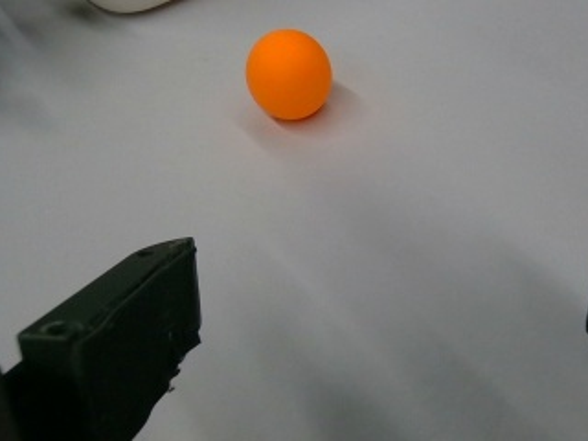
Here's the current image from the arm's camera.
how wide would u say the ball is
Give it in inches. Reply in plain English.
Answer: The breadth of the ball is about 1.5 in.
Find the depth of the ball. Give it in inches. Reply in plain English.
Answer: From the look of it, the ball is 6.9 in from the camera.
